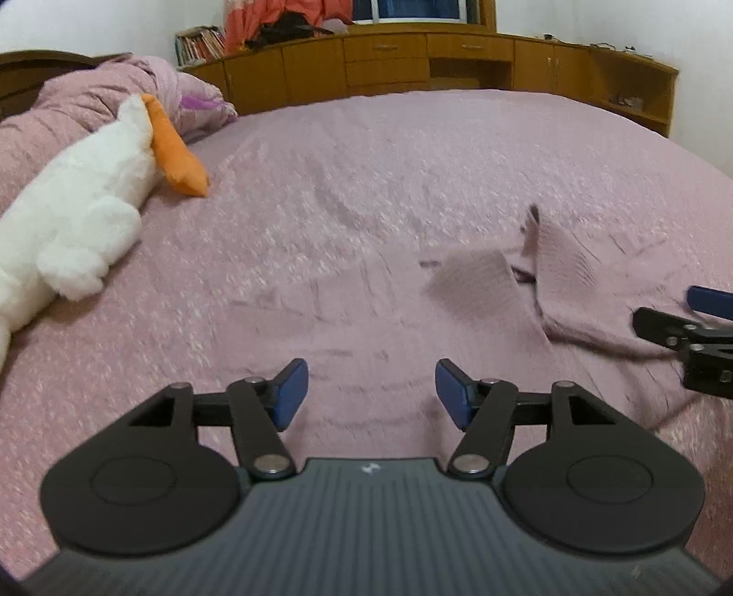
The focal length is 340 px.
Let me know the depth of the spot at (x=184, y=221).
Roughly 18.8 in from the viewpoint.
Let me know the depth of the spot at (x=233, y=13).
Roughly 67.6 in from the viewpoint.
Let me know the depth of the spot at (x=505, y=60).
Roughly 77.5 in from the viewpoint.
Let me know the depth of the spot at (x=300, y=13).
Roughly 71.0 in from the viewpoint.
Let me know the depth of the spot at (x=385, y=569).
Roughly 1.4 in from the viewpoint.
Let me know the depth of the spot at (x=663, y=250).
Roughly 12.0 in from the viewpoint.
